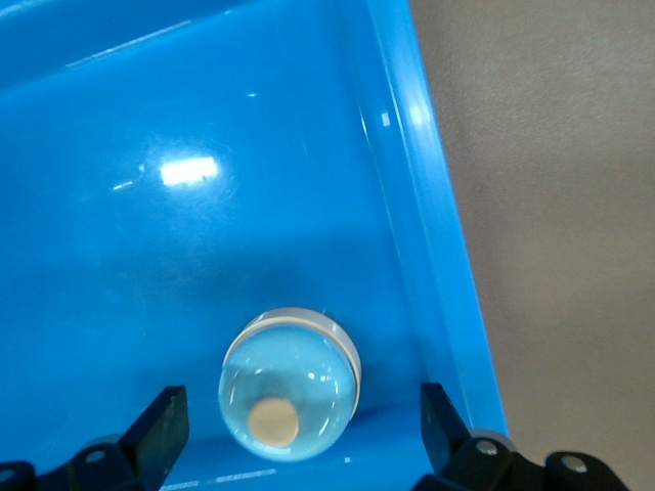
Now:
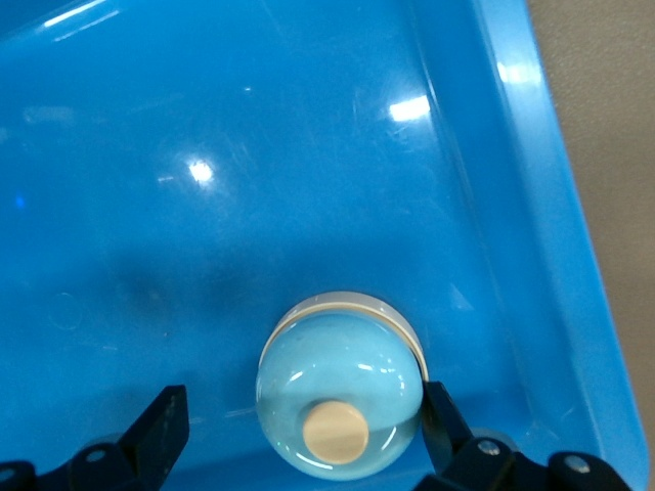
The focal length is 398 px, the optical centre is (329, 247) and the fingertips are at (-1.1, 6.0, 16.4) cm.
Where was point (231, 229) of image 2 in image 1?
[207, 238]
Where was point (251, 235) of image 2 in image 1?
[223, 246]
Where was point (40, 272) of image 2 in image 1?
[38, 268]
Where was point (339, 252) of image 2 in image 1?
[295, 269]
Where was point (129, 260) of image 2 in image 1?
[118, 262]
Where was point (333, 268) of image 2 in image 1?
[291, 283]
